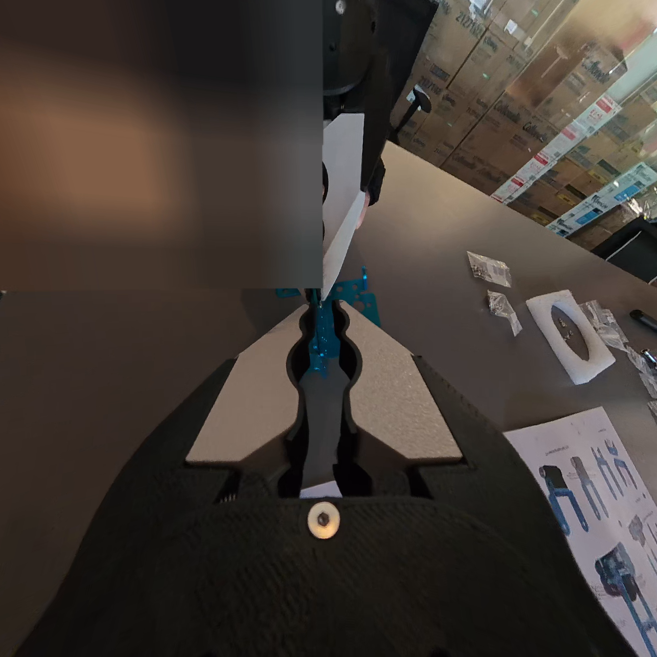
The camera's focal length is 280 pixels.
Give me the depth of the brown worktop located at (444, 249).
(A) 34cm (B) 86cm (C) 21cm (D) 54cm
A
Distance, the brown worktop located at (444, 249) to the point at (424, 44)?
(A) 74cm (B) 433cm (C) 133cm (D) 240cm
D
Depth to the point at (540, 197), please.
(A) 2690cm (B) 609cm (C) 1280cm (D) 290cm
D
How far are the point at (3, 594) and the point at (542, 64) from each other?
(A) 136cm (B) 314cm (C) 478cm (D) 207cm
B
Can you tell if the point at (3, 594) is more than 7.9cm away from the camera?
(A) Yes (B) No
A
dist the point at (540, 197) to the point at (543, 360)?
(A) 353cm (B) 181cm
A
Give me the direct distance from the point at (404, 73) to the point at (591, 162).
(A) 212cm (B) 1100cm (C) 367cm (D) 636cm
A
